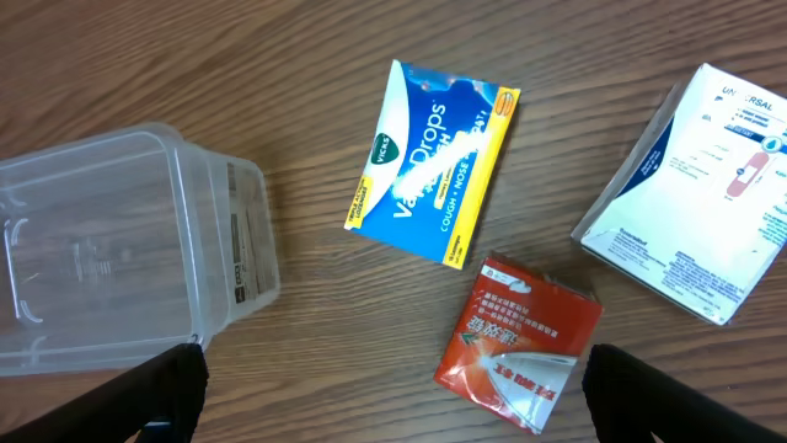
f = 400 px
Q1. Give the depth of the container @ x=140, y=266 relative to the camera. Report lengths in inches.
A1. It's roughly 13.7 in from the lens.

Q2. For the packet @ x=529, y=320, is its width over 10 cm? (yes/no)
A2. no

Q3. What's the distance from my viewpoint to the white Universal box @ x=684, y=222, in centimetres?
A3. The camera is 20.3 cm from the white Universal box @ x=684, y=222.

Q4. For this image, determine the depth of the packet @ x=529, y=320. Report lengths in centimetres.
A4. It's 23.3 cm away.

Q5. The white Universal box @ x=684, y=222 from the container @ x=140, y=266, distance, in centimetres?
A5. I'd say 40.0 cm.

